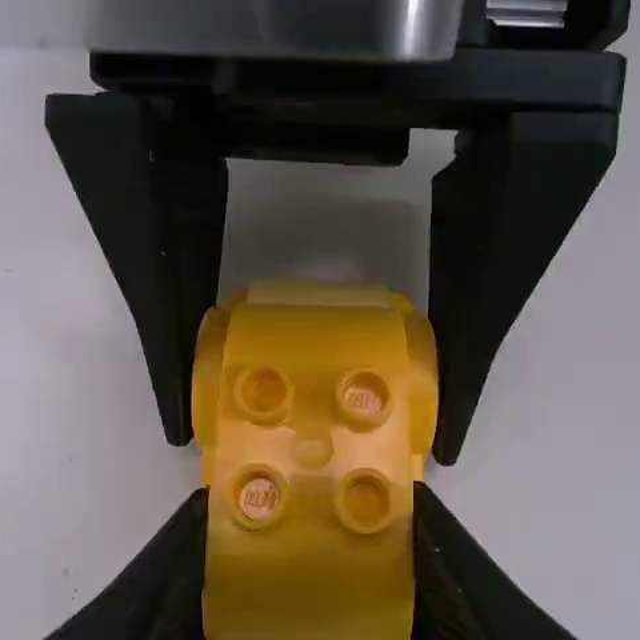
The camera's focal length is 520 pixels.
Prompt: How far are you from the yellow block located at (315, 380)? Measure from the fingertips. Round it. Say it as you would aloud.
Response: One inch

